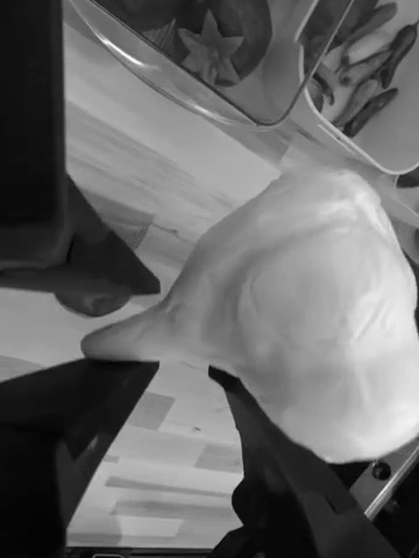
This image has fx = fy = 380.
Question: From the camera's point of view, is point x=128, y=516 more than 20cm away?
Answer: yes

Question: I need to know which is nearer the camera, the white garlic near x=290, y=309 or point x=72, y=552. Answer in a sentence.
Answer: The white garlic near x=290, y=309 is closer to the camera.

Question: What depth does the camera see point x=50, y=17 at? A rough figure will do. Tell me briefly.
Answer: Somewhere near 4cm.

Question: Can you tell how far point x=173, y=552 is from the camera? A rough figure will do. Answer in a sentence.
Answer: It's about 52cm away.

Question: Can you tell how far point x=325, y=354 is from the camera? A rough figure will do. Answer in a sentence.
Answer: It's 7cm away.

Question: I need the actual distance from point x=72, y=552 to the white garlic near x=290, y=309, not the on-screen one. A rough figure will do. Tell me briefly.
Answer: Straight line: 53cm.

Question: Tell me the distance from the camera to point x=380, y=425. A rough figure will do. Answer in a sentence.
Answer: It's 7cm away.

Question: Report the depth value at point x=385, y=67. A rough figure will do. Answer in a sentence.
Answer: It's roughly 35cm from the lens.

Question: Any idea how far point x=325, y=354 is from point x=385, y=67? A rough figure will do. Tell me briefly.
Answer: About 38cm, straight-line.

